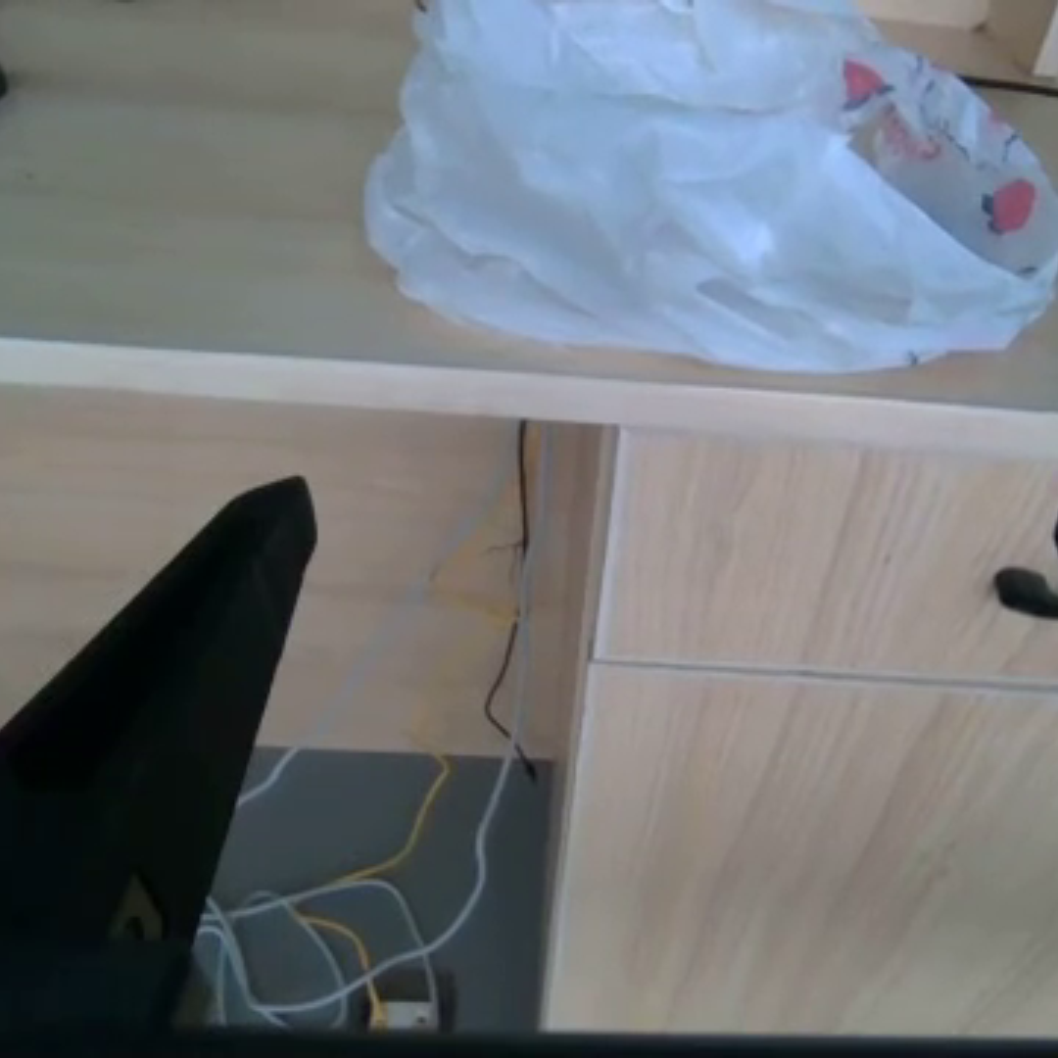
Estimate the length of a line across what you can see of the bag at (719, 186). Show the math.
Physical size ≈ 28.3 cm
Edges: (368, 186), (1050, 186)
Apparent size = 1050 − 368 = 682 px
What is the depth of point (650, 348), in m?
0.33
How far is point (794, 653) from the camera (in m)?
0.44
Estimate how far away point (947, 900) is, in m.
0.60
